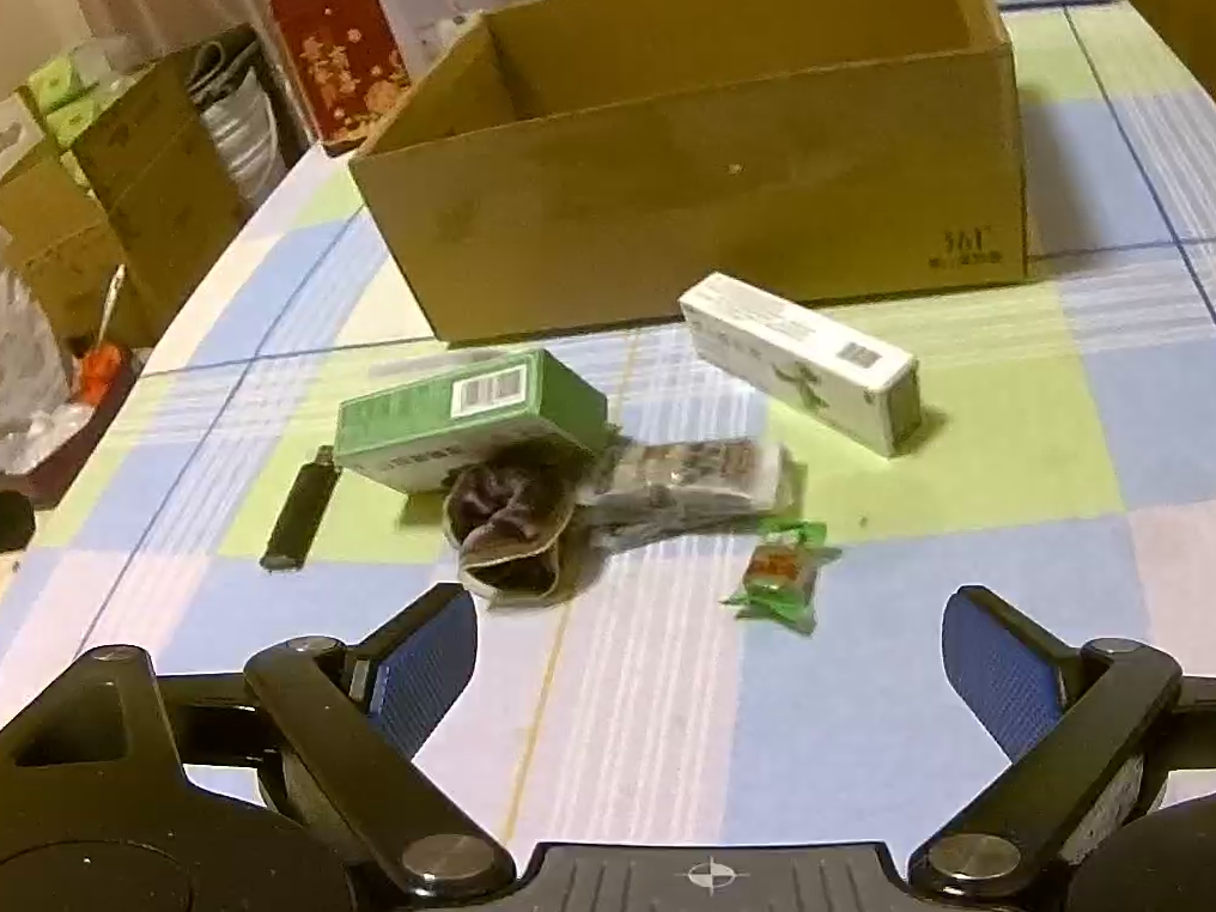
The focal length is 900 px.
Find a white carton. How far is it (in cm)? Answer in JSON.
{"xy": [803, 362], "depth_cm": 37.5}
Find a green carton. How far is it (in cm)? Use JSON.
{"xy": [468, 419], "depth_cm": 35.1}
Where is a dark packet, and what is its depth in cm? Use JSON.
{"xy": [701, 479], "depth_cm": 35.3}
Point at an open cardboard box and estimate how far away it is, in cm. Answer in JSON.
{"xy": [713, 180], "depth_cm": 40.9}
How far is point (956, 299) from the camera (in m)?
0.433
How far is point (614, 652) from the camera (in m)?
0.327
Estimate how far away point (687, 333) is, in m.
0.468
